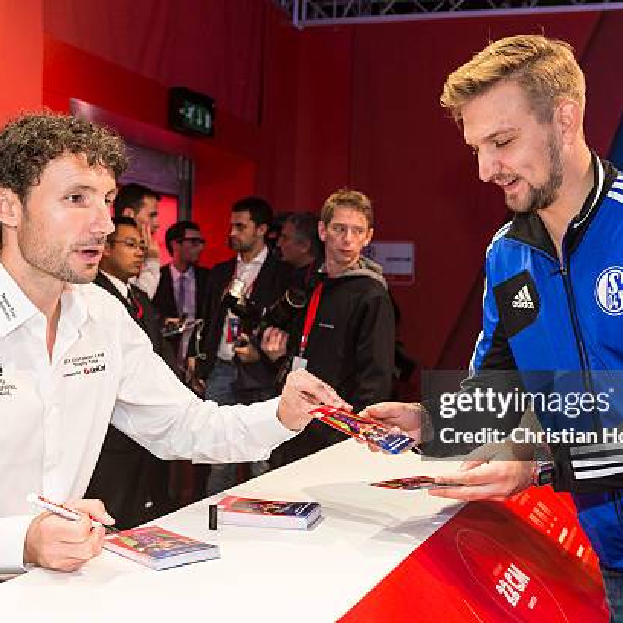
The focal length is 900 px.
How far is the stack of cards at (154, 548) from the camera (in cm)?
171.7
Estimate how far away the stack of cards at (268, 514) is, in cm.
197.4
